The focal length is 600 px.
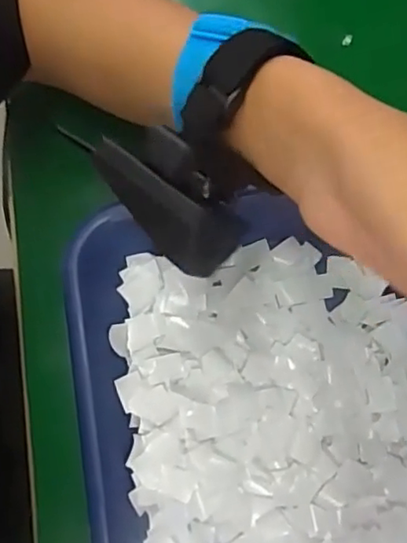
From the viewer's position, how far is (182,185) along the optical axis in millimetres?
228

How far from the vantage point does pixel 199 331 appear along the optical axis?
35.6 cm

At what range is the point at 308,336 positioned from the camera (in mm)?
350

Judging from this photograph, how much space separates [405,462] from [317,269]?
124mm

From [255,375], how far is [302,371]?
0.028 meters

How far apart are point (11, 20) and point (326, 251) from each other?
0.694 ft

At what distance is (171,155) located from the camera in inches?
9.06

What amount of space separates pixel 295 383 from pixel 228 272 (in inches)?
3.12

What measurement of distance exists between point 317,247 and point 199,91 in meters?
0.154

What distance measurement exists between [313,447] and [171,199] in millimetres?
182

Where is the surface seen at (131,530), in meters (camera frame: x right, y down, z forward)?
(-0.037, 0.140, 0.328)

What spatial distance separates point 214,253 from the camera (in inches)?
9.52

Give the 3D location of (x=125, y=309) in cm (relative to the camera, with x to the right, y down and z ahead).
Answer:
(-4.5, 2.3, 36.5)

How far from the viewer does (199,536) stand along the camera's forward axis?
0.326m

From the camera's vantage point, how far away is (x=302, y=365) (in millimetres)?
346

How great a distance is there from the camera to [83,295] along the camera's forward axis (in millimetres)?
347

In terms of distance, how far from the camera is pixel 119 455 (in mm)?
336

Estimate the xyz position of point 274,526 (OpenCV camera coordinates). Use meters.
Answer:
(0.040, 0.141, 0.325)
